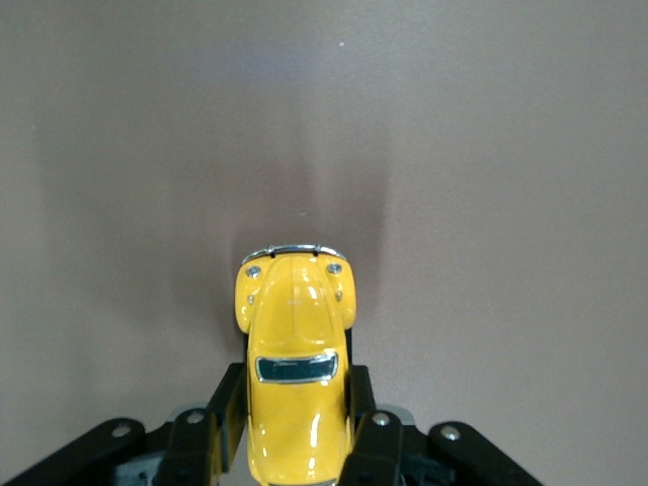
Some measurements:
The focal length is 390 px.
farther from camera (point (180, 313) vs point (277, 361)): point (180, 313)
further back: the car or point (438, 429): car
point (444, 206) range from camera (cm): 16.5
